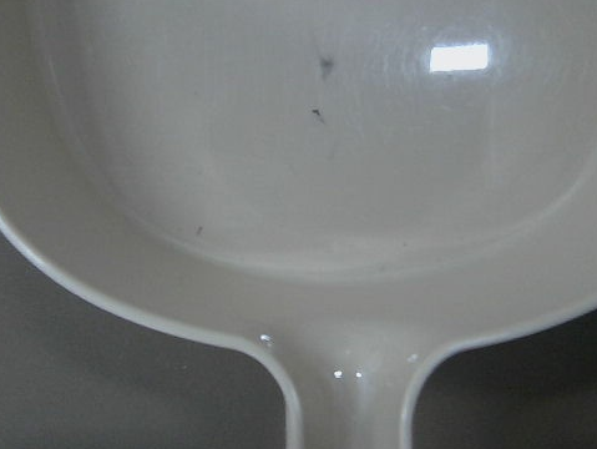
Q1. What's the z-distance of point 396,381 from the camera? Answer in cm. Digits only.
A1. 14.4

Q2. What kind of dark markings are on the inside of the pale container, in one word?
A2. Specks

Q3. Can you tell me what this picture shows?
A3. A close view of a glossy, pale, shallow pan-like container with a handle or spout at the bottom, resting on a dark grey surface.

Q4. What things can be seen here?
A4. Pale pan-like container, dark grey surface

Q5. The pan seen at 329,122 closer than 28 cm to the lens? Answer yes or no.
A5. yes

